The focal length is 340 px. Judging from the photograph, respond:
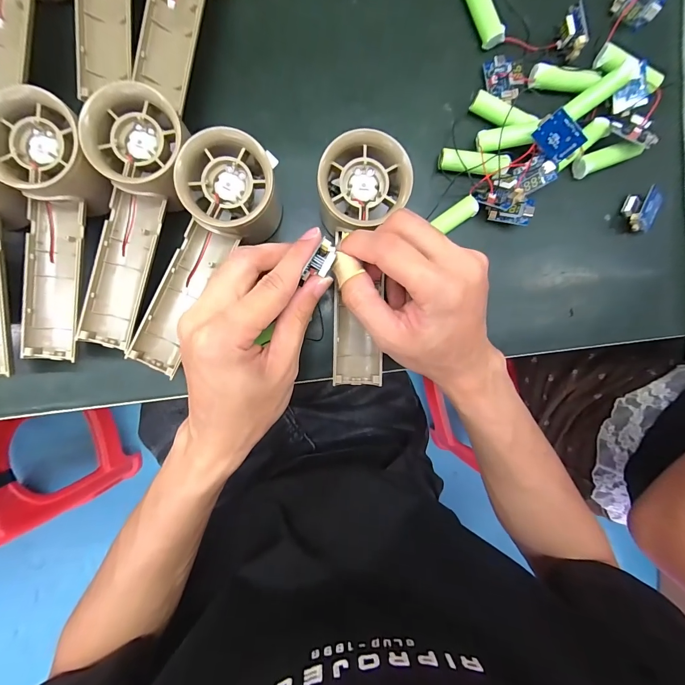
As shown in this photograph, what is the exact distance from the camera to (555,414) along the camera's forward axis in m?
0.48

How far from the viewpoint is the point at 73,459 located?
1075 mm

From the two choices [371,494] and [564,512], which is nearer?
[564,512]

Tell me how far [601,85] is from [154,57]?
0.31m

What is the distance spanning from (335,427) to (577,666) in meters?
0.29

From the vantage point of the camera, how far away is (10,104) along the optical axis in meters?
0.19

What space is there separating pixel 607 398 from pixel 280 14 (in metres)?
0.53

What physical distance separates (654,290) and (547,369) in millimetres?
241

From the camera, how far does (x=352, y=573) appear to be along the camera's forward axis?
0.29 metres

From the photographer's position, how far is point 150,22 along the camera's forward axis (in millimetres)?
218

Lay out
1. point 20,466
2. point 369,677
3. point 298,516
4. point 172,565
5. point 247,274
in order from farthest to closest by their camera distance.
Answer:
point 20,466 > point 298,516 > point 172,565 > point 369,677 > point 247,274

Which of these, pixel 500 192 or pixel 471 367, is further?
pixel 500 192

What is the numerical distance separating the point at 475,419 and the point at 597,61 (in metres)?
0.28

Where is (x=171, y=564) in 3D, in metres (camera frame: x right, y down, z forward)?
(-0.123, 0.159, 0.242)

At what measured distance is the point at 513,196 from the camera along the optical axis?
0.24m

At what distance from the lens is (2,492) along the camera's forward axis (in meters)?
0.64

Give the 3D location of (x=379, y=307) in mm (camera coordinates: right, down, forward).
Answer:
(21, -20, 194)

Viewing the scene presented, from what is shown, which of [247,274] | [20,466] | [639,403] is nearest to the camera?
[247,274]

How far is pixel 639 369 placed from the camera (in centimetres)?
43.9

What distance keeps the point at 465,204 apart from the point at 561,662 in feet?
0.98

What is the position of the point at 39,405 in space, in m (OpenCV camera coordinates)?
(-0.227, 0.047, 0.253)

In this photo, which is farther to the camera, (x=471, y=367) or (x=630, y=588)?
(x=630, y=588)

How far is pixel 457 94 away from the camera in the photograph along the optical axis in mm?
256
